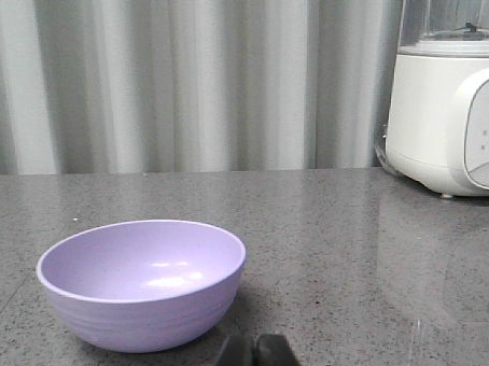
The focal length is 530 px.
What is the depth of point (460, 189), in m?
0.631
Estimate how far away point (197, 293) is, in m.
0.304
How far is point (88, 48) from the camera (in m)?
0.748
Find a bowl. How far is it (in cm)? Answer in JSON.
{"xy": [136, 285], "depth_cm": 39.9}
